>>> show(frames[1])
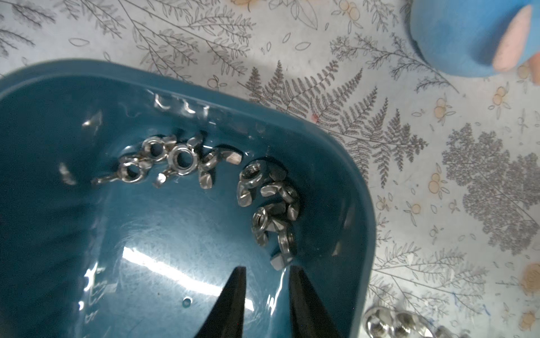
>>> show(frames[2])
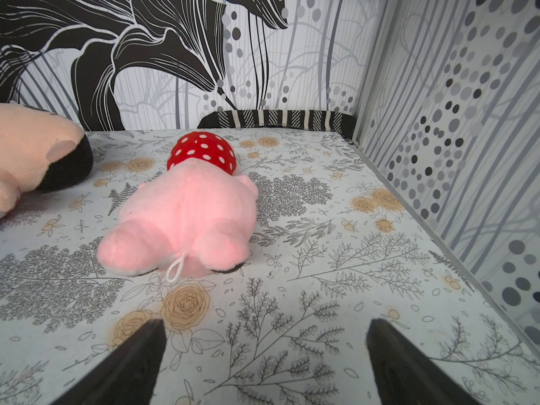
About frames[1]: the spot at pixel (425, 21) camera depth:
13 centimetres.
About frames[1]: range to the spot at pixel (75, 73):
7 centimetres.
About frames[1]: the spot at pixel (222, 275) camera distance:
14 centimetres.
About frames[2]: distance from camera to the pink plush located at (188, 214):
16 centimetres.
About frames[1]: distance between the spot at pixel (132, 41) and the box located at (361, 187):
16 centimetres.
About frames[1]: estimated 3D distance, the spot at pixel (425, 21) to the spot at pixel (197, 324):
26 centimetres.
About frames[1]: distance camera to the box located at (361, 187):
8 centimetres.
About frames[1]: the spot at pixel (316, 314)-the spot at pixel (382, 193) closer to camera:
The spot at pixel (316, 314).
